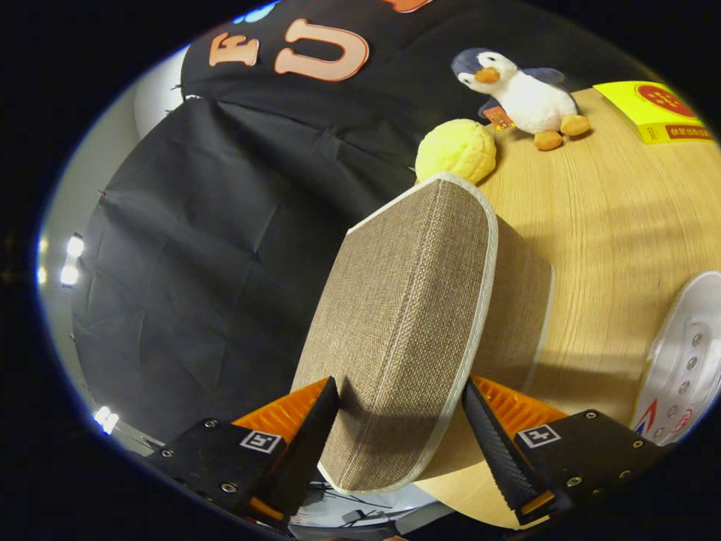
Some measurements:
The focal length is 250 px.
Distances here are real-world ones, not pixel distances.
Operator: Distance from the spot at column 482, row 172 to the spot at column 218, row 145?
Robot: 97 centimetres
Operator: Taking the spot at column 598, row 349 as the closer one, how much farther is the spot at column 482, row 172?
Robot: 22 centimetres
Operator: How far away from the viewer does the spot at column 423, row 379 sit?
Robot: 11 centimetres
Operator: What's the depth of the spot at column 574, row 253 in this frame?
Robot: 19 centimetres
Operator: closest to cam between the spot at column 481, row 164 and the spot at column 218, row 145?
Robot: the spot at column 481, row 164
